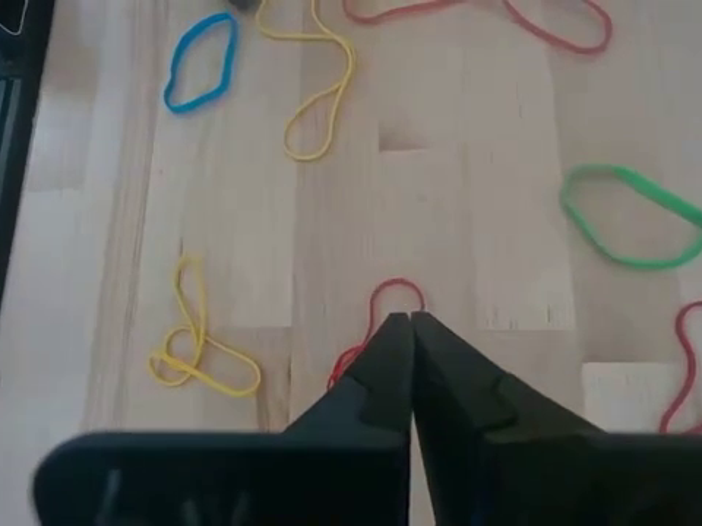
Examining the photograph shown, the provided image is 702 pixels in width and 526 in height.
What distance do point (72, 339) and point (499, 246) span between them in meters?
0.239

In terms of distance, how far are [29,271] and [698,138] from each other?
375 millimetres

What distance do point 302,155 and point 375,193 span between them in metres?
0.049

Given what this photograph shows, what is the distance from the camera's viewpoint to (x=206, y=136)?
0.282 metres

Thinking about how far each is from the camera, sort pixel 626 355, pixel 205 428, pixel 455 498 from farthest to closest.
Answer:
pixel 205 428 > pixel 626 355 > pixel 455 498

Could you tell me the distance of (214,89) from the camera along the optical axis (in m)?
0.286

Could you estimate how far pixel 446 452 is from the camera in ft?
0.239

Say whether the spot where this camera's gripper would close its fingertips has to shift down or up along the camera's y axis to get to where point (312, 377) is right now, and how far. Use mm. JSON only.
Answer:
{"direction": "down", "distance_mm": 40}

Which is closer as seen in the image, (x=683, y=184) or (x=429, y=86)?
(x=683, y=184)

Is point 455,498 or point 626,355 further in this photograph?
point 626,355

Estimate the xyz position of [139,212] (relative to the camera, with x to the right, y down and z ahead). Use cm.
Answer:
(-12.4, -3.0, 27.8)

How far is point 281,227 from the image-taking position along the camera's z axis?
0.854 feet

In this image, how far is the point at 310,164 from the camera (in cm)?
26.6

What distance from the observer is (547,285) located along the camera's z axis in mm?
230

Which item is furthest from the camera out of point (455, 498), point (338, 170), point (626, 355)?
point (338, 170)

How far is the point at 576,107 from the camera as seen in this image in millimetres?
248

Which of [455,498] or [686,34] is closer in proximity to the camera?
[455,498]

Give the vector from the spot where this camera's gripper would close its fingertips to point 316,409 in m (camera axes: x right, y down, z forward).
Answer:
(-0.015, 0.002, -0.045)

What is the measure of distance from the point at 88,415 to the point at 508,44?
0.307m

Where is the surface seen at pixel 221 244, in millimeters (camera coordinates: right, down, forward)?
(-72, -10, 264)

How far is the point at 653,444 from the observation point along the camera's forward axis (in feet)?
0.113

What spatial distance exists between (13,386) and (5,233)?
9.6 centimetres

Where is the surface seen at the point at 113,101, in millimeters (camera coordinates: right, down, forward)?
(-152, -104, 301)

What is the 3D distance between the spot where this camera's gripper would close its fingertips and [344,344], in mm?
133

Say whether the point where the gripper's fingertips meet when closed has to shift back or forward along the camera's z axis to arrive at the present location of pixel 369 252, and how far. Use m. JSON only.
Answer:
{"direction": "forward", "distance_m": 0.139}

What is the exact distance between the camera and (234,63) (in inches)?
11.48

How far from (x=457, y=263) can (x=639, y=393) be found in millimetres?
100
